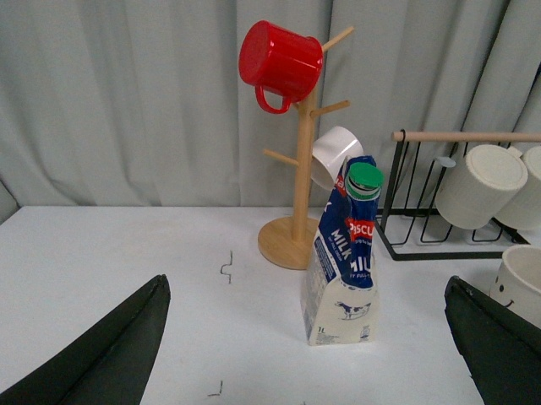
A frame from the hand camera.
Q1. When the wooden mug tree is moved over to the red mug, does it end up farther from the camera or closer to it?
A1. closer

Q2. Which lateral direction should the end effector move to get clear of the cup?
A2. left

Q3. To bring the cup over to the wooden mug tree, does the robot need to move it down or up in the image?
A3. down

